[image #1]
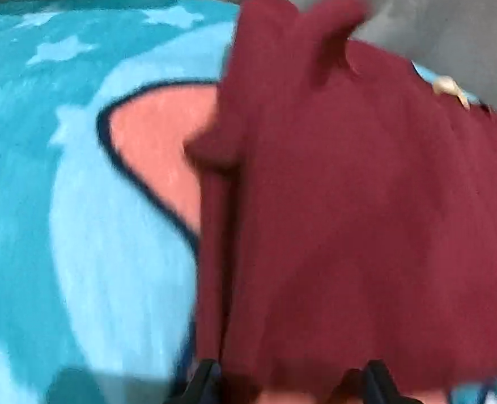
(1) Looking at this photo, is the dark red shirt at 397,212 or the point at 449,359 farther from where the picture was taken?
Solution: the dark red shirt at 397,212
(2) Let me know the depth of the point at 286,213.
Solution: The point at 286,213 sits about 152 mm away.
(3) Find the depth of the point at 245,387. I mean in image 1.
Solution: 123 mm.
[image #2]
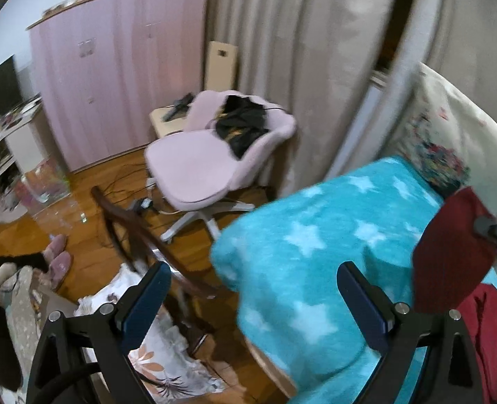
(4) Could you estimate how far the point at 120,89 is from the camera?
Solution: I'd say 1061 mm.
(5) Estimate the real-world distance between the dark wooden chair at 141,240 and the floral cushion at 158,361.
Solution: Close to 369 mm.
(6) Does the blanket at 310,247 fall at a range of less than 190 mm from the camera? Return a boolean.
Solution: false
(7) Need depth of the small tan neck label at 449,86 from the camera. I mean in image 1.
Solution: 289 mm, roughly.
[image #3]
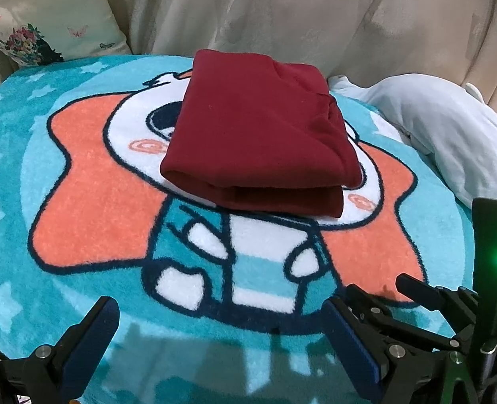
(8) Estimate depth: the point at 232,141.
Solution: About 199 mm from the camera.
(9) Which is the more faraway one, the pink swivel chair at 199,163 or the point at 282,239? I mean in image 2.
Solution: The pink swivel chair at 199,163 is farther.
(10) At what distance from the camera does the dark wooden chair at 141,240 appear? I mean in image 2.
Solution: About 309 mm.
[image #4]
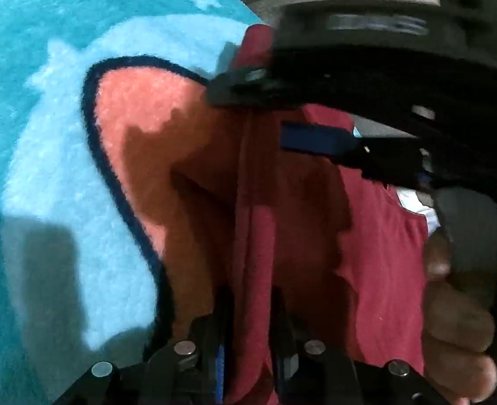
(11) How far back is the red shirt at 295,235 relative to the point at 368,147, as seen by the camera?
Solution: Something like 26 mm.
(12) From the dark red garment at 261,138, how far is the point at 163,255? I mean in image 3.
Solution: Looks like 126 mm.
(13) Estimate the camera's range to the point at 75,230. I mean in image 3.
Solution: The depth is 179 mm.
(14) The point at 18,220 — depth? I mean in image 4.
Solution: Estimated at 81 mm.
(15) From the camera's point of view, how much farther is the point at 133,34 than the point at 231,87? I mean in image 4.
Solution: My estimate is 28 mm.
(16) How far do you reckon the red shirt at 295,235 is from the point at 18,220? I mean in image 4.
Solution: approx 150 mm
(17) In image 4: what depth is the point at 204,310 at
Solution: 129 mm or so.
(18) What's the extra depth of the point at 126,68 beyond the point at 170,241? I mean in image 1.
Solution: Just about 77 mm.
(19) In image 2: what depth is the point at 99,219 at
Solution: Somewhere near 1123 mm.
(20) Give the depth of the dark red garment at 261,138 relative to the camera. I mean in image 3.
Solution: That's 200 mm.
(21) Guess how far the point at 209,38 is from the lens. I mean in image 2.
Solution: Approximately 1057 mm.
